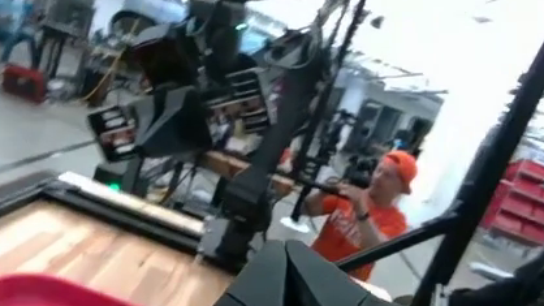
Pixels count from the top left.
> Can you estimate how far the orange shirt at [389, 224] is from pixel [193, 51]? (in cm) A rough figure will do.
~179 centimetres
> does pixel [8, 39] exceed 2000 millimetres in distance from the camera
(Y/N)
Y
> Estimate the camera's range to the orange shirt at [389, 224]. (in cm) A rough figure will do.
~203 centimetres
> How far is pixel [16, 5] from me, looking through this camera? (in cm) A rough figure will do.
~501 centimetres
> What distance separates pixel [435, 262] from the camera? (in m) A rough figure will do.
~0.76 metres
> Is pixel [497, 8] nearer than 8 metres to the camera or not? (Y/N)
Y
